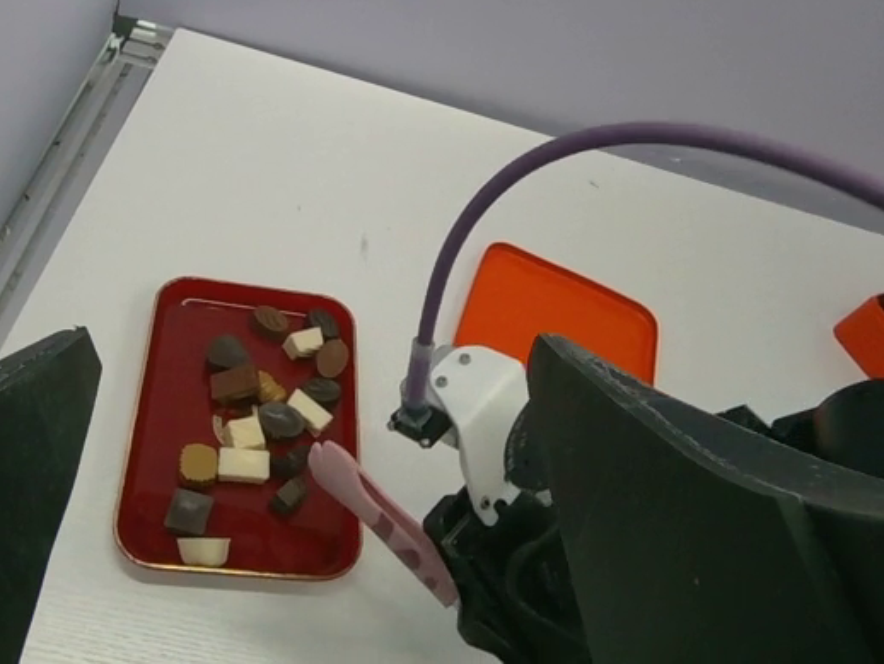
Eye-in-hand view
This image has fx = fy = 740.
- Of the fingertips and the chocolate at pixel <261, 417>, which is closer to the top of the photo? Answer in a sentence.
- The fingertips are nearer the top of the photo than the chocolate at pixel <261, 417>.
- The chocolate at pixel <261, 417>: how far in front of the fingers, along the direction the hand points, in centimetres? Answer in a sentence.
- The approach-axis offset between the TCP and the chocolate at pixel <261, 417> is 17.7 centimetres.
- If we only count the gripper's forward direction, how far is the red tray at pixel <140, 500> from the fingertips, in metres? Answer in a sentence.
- Along the tool axis, the red tray at pixel <140, 500> sits beyond the tool tip by 0.110 metres.
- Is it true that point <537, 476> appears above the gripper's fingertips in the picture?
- No.
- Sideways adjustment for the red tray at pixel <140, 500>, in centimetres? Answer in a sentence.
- Laterally, the red tray at pixel <140, 500> lies away from the gripper tips by 13.2 centimetres left.
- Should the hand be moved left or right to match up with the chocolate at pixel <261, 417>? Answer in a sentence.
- In this image, the chocolate at pixel <261, 417> sits on the gripper's left.
